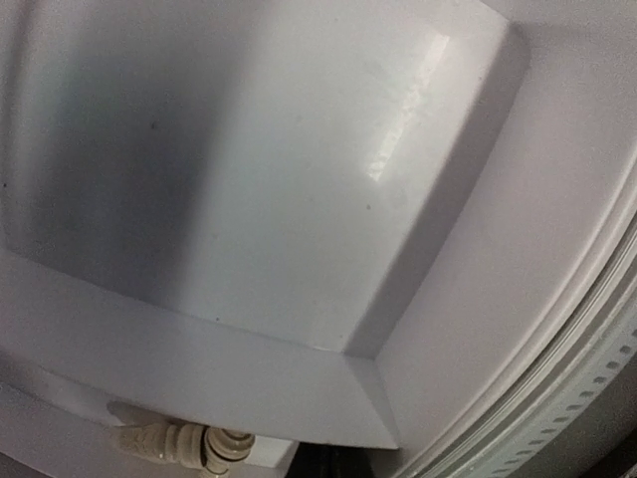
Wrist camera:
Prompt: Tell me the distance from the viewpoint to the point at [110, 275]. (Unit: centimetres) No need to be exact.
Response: Roughly 7 cm

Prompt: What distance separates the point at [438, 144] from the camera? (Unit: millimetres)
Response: Roughly 67 mm

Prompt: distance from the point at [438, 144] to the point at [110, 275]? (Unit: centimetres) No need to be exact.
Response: Roughly 9 cm

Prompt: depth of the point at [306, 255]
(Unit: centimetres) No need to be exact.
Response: Roughly 8 cm

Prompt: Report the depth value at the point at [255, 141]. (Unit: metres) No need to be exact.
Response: Roughly 0.07 m

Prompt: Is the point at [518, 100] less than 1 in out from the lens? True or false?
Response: False

